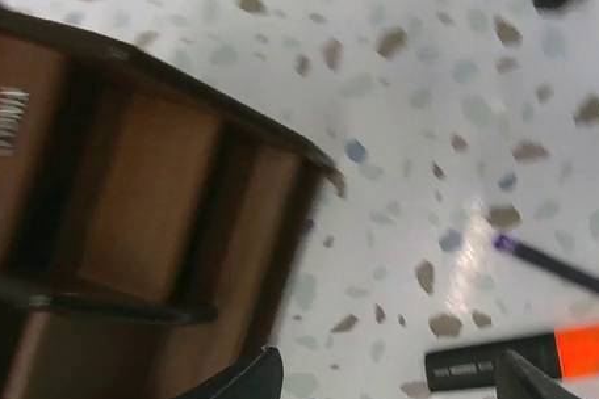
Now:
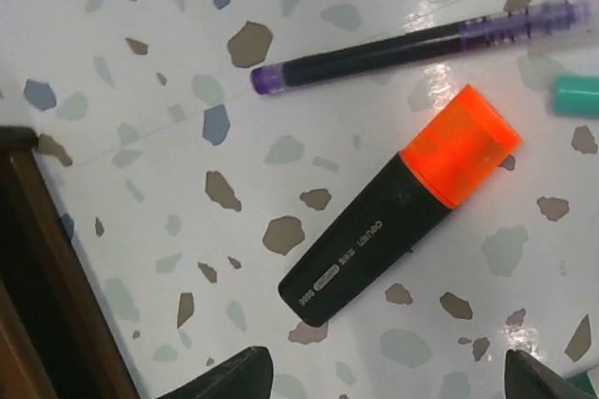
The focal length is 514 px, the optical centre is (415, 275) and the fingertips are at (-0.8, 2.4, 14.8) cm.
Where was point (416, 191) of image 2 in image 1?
[552, 356]
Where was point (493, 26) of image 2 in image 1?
out of view
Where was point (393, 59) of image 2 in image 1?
[581, 282]
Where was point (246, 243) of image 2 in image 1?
[418, 314]
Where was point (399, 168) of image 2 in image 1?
[551, 339]
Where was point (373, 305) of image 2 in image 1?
out of view
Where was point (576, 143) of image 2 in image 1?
out of view
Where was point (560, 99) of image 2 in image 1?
out of view
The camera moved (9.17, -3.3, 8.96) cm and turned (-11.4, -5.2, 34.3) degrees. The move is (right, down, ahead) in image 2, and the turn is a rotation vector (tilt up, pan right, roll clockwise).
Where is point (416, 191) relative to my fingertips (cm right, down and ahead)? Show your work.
In image 1: (552, 356)
Lens distortion: small
With the camera's turn undone = (552, 356) rotated by (11.4, 5.2, -34.3) degrees = (594, 152)
Disparity in x = 594 - 416 = 178 px
Pixels from centre = 594 - 415 = 179 px
Depth = (focal length × move right - pixels from centre × move ahead) / disparity = (514 × 9.17 - 179 × 8.96) / 178 = (4713.38 - 1603.84) / 178 = 3109.54 / 178 = 17.5 cm
Right of the camera = (x - centre x) × depth / focal length = (416 - 415) × 17.5 / 514 = 0.0 cm
Down from the camera = (y - centre y) × depth / focal length = (191 - 275) × 17.5 / 514 = -2.9 cm
Offset = (right, down, depth) - fingertips = (0.0, -2.9, 17.5) - (-0.8, 2.4, 14.8) = (0.8, -5.3, 2.7) cm
Is that point where the fingertips would close? no
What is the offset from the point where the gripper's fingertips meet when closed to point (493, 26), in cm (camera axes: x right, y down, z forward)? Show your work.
In image 1: out of view, so can't triangulate
Estimated depth ≈ 16.1 cm
Right of the camera = (x - centre x) × depth / focal length = (493 - 415) × 16.1 / 514 = 2.4 cm
Down from the camera = (y - centre y) × depth / focal length = (26 - 275) × 16.1 / 514 = -7.8 cm
Offset = (right, down, depth) - fingertips = (2.4, -7.8, 16.1) - (-0.8, 2.4, 14.8) = (3.2, -10.2, 1.3) cm
Is that point where the fingertips would close? no
